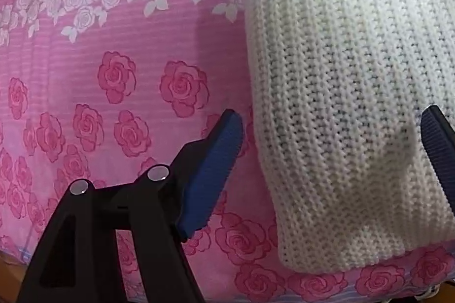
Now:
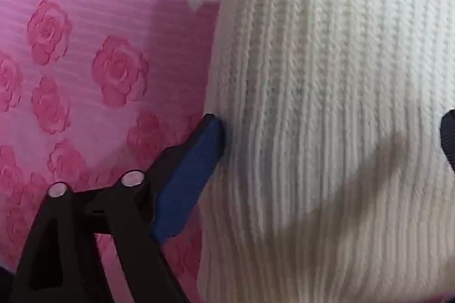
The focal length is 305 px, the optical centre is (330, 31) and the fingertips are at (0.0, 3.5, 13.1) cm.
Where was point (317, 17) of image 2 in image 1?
out of view
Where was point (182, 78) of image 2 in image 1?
[236, 78]
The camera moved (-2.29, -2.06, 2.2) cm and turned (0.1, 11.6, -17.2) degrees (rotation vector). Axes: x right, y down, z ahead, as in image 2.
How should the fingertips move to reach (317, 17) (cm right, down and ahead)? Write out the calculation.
In image 1: out of view, so can't triangulate
Estimated depth: about 12.8 cm
Right of the camera = (x - centre x) * depth / focal length = (317 - 330) * 12.8 / 305 = -0.5 cm
Down from the camera = (y - centre y) * depth / focal length = (17 - 31) * 12.8 / 305 = -0.6 cm
Offset = (right, down, depth) - fingertips = (-0.5, -0.6, 12.8) - (0.0, 3.5, 13.1) = (-0.5, -4.1, -0.3) cm
Would the fingertips close on that exact spot? no
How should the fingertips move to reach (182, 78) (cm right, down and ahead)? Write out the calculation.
In image 1: (236, 78)
Lens distortion: too large to triangulate
Estimated depth: about 15.4 cm
Right of the camera: about -8.2 cm
Down from the camera: about 2.6 cm
Offset = (right, down, depth) - fingertips = (-8.2, 2.6, 15.4) - (0.0, 3.5, 13.1) = (-8.2, -0.9, 2.3) cm
Would the fingertips close on that exact spot? no
